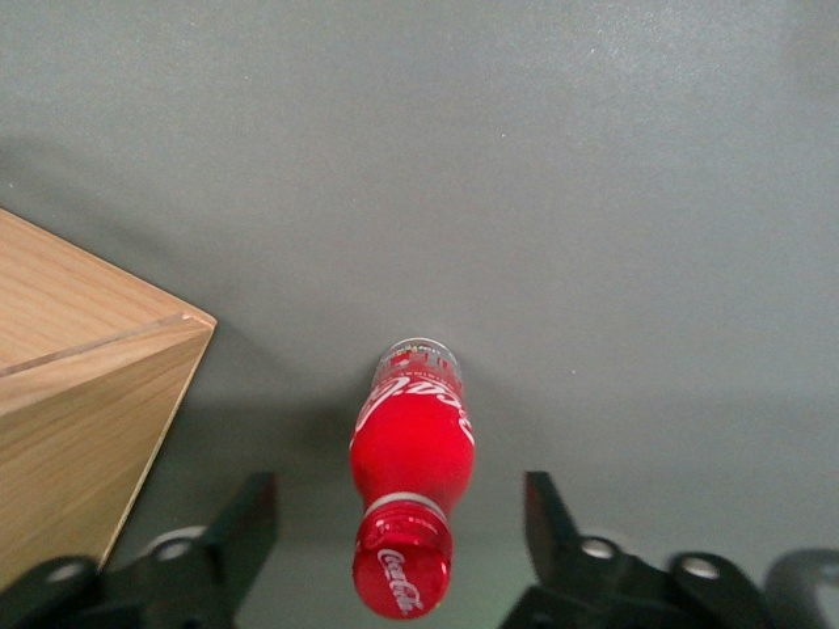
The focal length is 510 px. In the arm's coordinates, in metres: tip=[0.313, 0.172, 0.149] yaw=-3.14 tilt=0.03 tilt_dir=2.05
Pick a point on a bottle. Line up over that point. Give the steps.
Bottle: pixel (412, 446)
Going straight down, the gripper lands at: (394, 488)
Offset right in the image: about 0.005 m
Offset up in the image: about 0.001 m
Image right, in the arm's axes = (cos(yaw), sin(yaw)) = (cos(-3.14), sin(-3.14)) = (-1.000, -0.002)
Image up, in the arm's axes = (-sin(yaw), cos(yaw)) = (0.002, -1.000)
Move = offset right * image right + offset up * image up = 0.005 * (-1.000, -0.002) + 0.001 * (0.002, -1.000) = (-0.005, -0.001) m
New position = tip + move = (0.313, 0.172) + (-0.005, -0.001) = (0.308, 0.171) m
Distance to move = sqrt((-0.005)^2 + (-0.001)^2) = 0.005 m
Already lined up (within 0.02 m)? 0.005 < 0.02, so yes
